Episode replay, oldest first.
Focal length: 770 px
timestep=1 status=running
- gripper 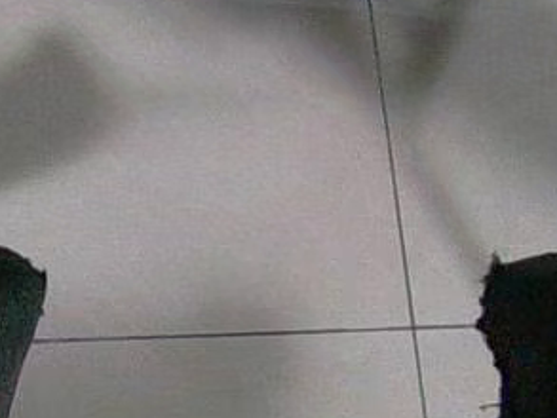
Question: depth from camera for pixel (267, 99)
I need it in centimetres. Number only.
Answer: 77.0

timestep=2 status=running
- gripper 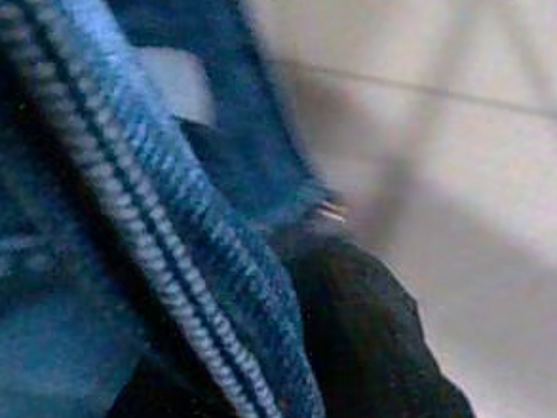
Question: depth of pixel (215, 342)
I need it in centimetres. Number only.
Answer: 5.7

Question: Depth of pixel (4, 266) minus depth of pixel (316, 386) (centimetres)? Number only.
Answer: 2.7

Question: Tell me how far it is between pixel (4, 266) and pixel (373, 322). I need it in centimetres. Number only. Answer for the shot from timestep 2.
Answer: 4.8

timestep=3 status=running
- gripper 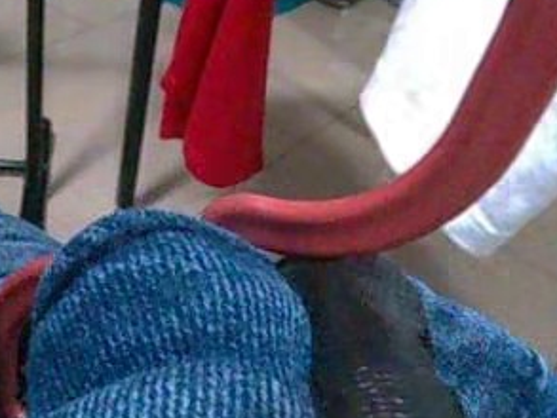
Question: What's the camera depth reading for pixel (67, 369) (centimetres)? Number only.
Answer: 6.3

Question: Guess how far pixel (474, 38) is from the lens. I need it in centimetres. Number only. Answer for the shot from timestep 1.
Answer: 88.7

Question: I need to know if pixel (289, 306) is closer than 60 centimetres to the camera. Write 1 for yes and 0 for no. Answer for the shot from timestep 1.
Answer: 0

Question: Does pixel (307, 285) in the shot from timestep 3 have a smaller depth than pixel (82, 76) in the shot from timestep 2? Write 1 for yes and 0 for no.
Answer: 0

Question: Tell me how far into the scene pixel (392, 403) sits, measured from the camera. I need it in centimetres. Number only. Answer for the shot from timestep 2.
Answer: 6.4

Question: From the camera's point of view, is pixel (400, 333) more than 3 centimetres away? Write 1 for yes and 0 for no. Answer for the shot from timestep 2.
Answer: 1

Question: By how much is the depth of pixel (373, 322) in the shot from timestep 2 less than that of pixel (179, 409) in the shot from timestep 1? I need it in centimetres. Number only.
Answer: 57.8

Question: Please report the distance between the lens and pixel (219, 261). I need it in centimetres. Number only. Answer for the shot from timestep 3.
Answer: 6.4

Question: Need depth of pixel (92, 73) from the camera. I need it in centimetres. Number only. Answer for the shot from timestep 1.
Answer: 70.9

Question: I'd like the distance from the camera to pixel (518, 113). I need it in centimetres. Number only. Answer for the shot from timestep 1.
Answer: 88.0

